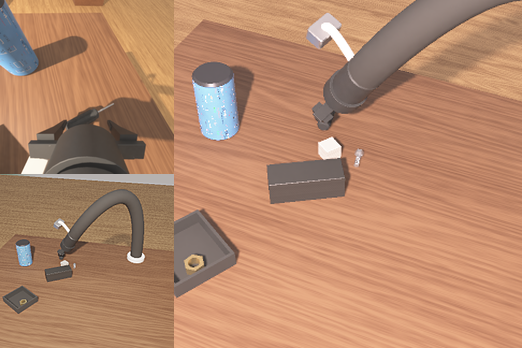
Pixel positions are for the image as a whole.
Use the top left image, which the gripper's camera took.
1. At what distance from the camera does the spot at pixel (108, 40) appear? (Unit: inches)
The camera is 11.1 inches from the spot at pixel (108, 40).
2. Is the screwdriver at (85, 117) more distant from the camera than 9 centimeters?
yes
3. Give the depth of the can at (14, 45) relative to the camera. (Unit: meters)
It's about 0.130 meters away.
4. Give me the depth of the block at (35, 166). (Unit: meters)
Around 0.117 meters.
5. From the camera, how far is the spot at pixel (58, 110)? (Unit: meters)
It's roughly 0.175 meters from the lens.
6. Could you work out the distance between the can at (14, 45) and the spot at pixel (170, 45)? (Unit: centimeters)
approx 231.2 centimeters
